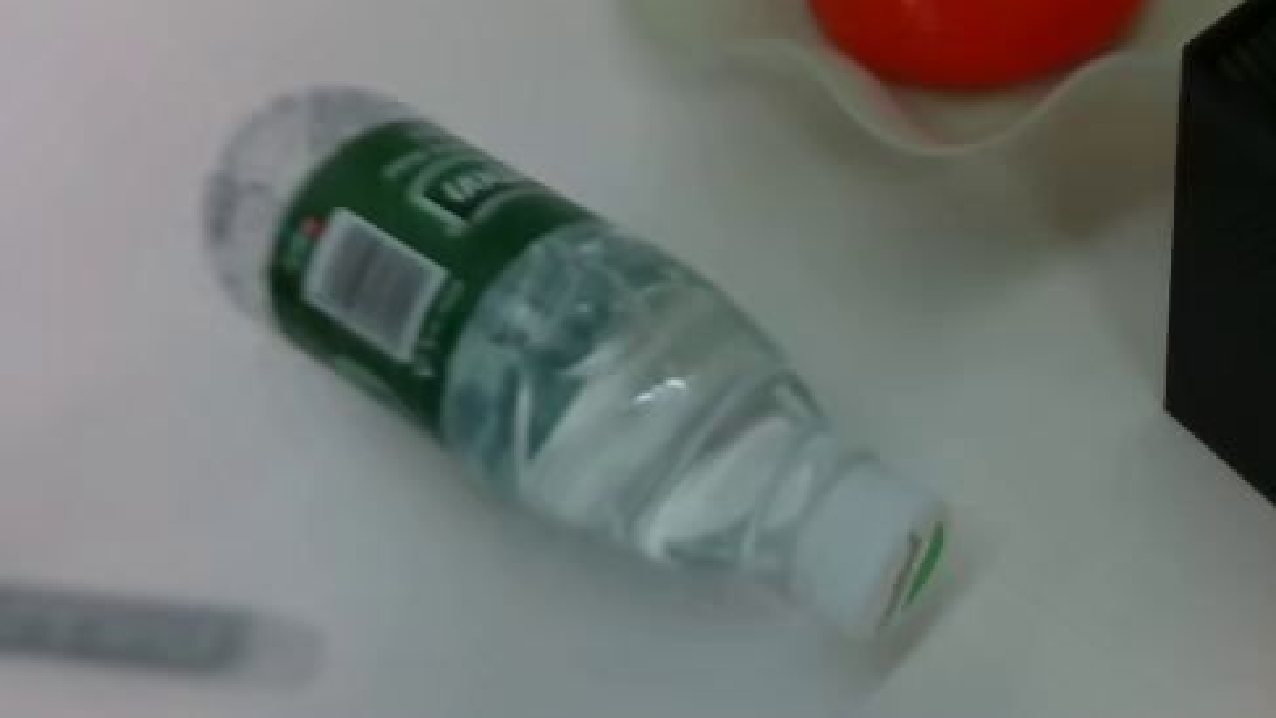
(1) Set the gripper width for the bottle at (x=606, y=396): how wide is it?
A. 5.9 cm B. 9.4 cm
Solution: A.
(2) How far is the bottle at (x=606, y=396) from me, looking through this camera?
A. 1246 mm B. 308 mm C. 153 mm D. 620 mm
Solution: B.
